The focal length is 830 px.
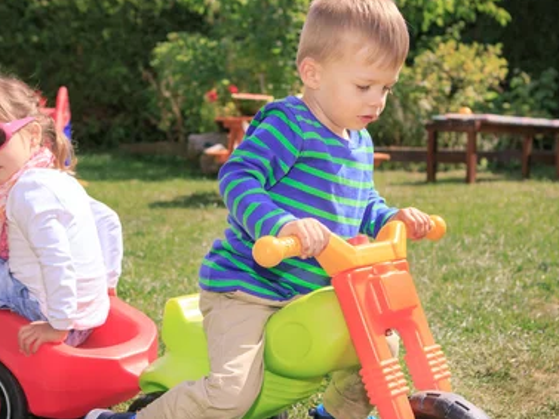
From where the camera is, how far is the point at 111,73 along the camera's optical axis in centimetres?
1326

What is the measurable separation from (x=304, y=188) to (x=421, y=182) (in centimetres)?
684

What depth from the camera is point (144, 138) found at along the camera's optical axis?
1392 cm

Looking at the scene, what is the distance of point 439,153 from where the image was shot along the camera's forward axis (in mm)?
9361

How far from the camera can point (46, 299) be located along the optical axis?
2449mm

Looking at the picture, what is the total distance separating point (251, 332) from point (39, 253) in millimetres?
755

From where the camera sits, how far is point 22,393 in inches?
98.4

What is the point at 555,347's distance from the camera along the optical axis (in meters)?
3.26

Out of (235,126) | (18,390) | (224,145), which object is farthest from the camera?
(224,145)

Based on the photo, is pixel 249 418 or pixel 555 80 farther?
pixel 555 80

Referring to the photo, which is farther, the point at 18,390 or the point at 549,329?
the point at 549,329

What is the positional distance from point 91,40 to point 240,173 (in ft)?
38.5

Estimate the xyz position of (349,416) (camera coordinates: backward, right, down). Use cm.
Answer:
(-232, 20, 58)

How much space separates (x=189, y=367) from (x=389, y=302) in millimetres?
675

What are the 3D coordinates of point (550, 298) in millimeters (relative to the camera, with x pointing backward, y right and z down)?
(-3967, 1294, 425)

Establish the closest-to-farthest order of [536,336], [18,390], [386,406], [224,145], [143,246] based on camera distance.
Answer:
1. [386,406]
2. [18,390]
3. [536,336]
4. [143,246]
5. [224,145]

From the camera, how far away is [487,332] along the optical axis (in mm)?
3440

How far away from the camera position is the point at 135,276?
14.3ft

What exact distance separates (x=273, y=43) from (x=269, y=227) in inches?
281

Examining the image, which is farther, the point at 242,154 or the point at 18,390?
the point at 18,390

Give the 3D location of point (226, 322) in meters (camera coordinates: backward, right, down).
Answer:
(-2.09, -0.14, 0.29)

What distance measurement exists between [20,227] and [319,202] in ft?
3.14

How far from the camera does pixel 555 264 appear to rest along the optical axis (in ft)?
15.2
